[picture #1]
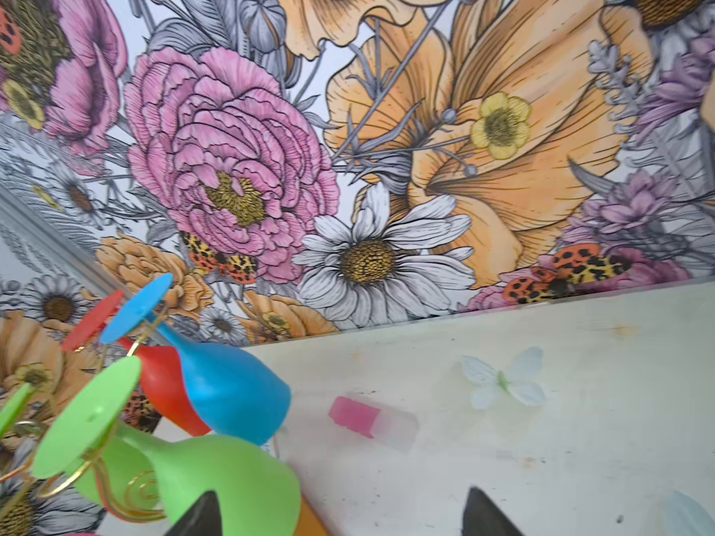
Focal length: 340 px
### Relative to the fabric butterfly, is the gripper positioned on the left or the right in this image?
left

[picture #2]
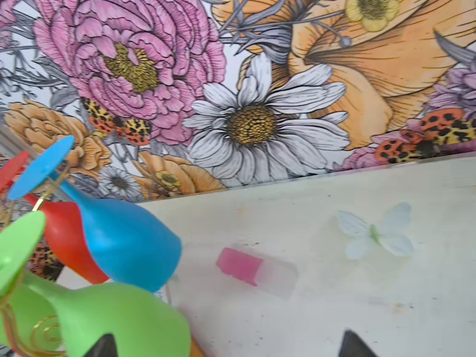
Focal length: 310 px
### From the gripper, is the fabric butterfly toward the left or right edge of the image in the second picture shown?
right

